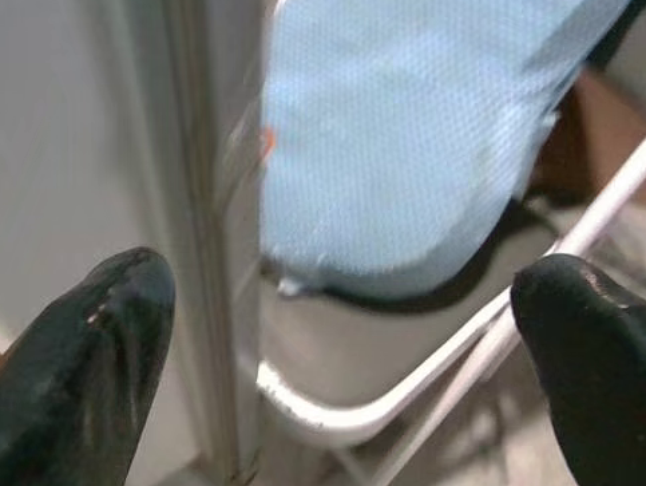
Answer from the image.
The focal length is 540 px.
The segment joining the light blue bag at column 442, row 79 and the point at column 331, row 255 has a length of 158 mm.
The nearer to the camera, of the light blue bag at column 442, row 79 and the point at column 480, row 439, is the light blue bag at column 442, row 79.
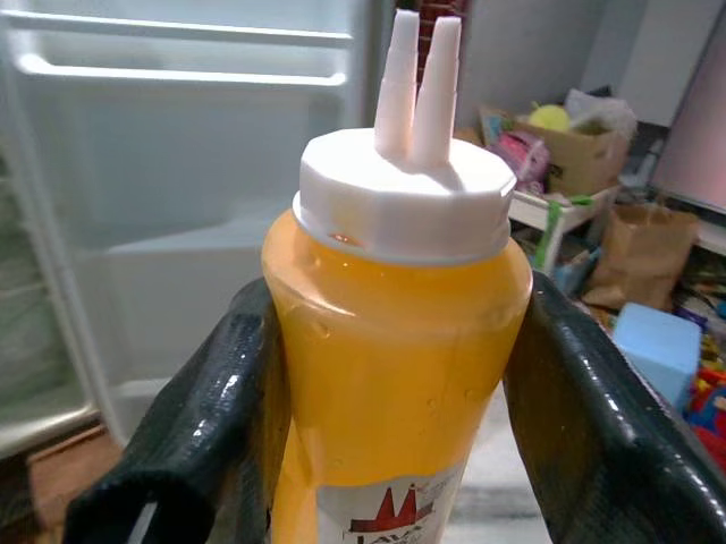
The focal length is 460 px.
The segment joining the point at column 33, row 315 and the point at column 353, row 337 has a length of 947 mm.
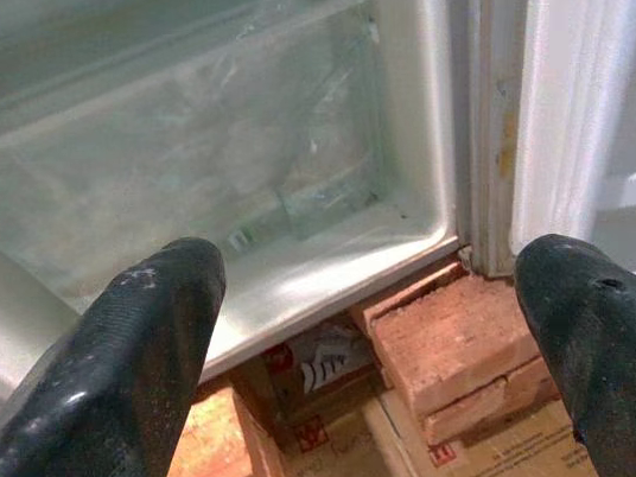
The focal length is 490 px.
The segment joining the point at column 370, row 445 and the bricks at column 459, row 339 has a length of 235 mm.
